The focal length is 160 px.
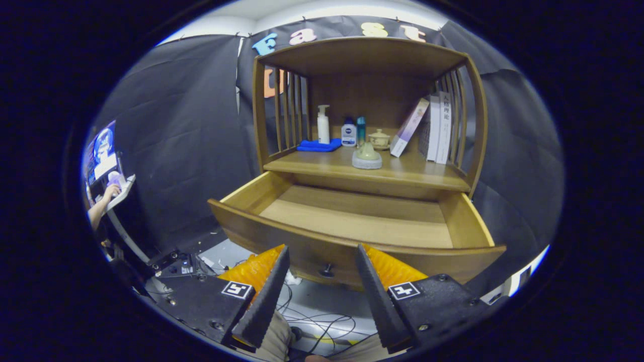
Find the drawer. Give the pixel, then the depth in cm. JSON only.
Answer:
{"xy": [352, 226], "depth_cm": 36.2}

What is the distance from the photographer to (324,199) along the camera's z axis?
0.48m

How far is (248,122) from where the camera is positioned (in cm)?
109.2

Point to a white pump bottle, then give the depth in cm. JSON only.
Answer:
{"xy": [323, 124], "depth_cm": 60.7}

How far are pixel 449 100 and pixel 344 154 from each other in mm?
427

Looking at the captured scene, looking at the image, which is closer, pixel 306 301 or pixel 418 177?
pixel 418 177

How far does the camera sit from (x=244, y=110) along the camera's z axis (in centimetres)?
105.2

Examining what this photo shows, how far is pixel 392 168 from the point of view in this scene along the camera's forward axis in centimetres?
38.5

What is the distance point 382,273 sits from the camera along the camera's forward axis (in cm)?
9.3

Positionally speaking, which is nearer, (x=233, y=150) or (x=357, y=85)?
(x=357, y=85)

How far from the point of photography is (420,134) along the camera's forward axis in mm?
525

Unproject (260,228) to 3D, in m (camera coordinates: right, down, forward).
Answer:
(-0.097, 0.077, 0.216)

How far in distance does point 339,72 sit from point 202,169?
1.09 metres

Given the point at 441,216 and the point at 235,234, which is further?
the point at 441,216

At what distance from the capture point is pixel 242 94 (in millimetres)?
988

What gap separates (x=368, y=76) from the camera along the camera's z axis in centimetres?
51.0

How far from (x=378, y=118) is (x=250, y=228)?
62.0cm

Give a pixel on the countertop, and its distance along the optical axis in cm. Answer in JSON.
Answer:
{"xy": [402, 173], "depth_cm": 35.1}

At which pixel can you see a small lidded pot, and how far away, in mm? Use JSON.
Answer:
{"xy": [379, 139], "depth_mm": 550}

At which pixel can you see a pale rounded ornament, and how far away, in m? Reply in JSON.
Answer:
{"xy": [367, 156], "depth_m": 0.379}

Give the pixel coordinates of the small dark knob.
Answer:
(327, 270)

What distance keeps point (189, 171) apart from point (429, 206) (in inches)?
52.54

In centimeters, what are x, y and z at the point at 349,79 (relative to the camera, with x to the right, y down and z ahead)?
(9.7, -50.1, 54.6)
